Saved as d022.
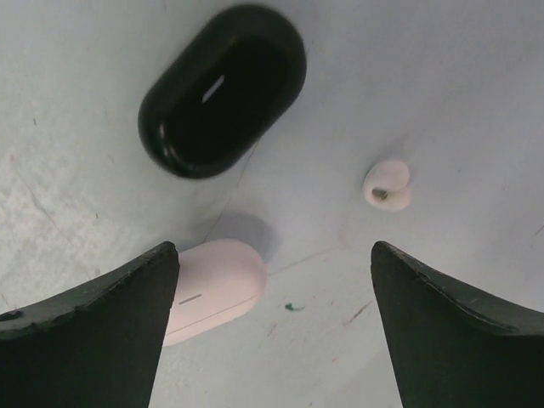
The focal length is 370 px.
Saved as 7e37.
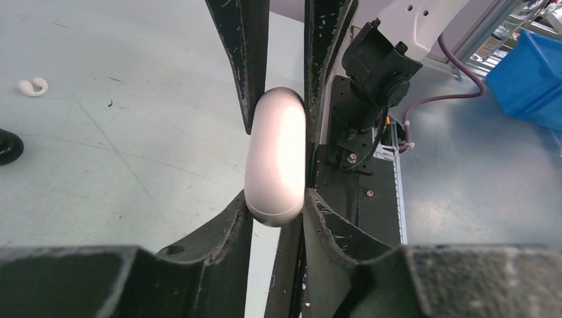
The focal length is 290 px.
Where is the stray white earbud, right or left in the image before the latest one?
right
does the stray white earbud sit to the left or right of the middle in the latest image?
left
